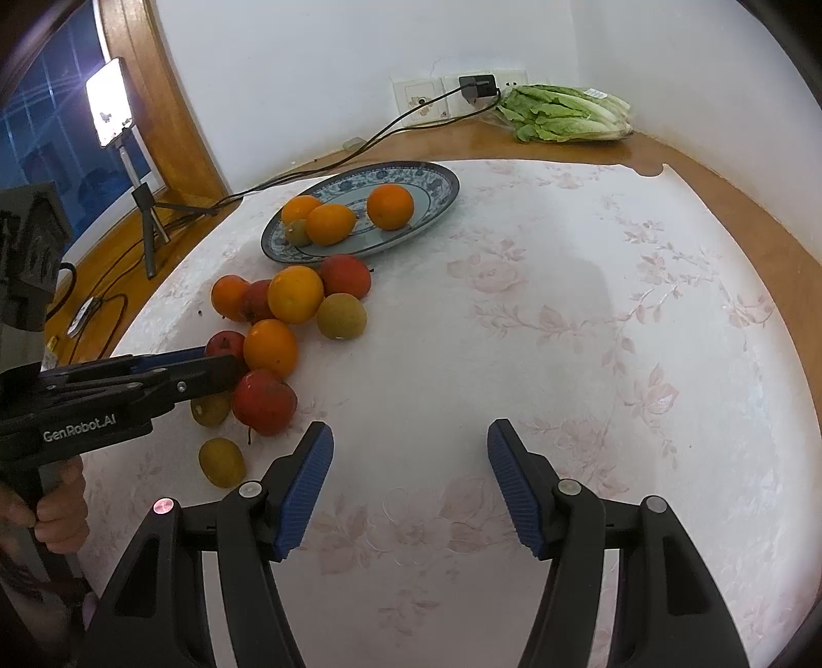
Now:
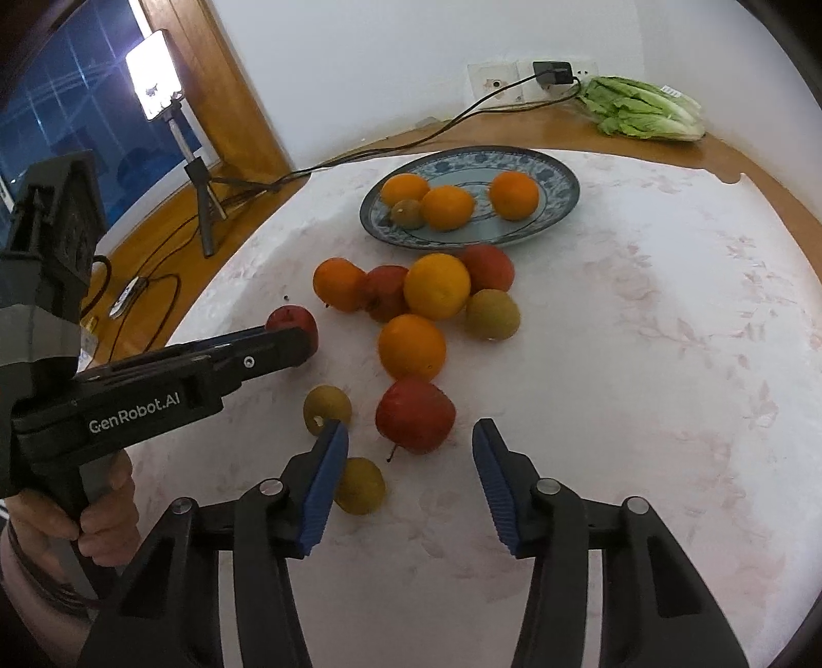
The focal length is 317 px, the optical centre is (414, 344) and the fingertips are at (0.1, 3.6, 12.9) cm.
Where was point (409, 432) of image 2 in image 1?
[256, 417]
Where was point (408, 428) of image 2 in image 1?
[255, 413]
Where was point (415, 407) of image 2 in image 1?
[257, 394]
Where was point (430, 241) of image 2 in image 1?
[313, 255]
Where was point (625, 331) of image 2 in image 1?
[478, 323]
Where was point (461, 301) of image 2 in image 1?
[310, 306]
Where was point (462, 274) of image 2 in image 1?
[312, 282]
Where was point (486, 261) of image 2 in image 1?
[338, 269]
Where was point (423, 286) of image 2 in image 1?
[277, 295]
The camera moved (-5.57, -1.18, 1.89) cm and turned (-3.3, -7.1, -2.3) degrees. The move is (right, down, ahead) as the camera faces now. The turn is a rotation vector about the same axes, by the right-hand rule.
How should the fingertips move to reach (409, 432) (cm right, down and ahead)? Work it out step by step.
In image 1: (256, 417)
Lens distortion: too large to triangulate
Depth ≈ 11.7 cm
Right of the camera = (x - centre x) × depth / focal length = (409 - 414) × 11.7 / 317 = -0.2 cm
Down from the camera = (y - centre y) × depth / focal length = (432 - 344) × 11.7 / 317 = 3.2 cm
Offset = (right, down, depth) - fingertips = (-0.2, 3.2, 11.7) - (0.1, 3.6, 12.9) = (-0.3, -0.4, -1.2) cm
If I closed now, would that point be between the fingertips? yes
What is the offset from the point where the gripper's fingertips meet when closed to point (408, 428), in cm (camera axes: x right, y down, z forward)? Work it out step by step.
In image 1: (255, 413)
Lens distortion: too large to triangulate
Depth ≈ 11.7 cm
Right of the camera = (x - centre x) × depth / focal length = (408 - 414) × 11.7 / 317 = -0.2 cm
Down from the camera = (y - centre y) × depth / focal length = (428 - 344) × 11.7 / 317 = 3.1 cm
Offset = (right, down, depth) - fingertips = (-0.2, 3.1, 11.7) - (0.1, 3.6, 12.9) = (-0.3, -0.5, -1.2) cm
If I closed now, would that point be between the fingertips? yes
